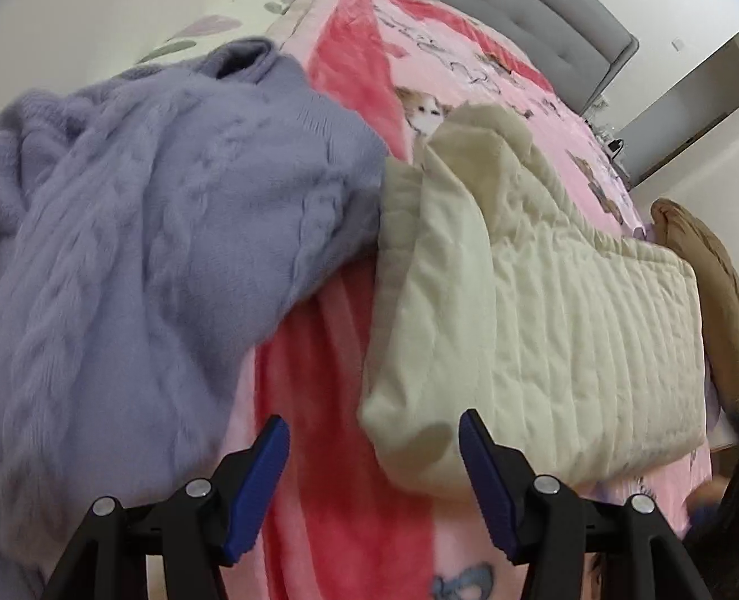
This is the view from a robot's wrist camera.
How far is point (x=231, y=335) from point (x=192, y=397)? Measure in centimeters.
3.1

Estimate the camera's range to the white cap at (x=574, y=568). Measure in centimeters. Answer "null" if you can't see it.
null

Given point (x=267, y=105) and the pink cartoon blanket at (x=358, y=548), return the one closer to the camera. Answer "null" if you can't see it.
pink cartoon blanket at (x=358, y=548)

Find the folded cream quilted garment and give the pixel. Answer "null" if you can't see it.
(x=538, y=330)

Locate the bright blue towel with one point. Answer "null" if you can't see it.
null

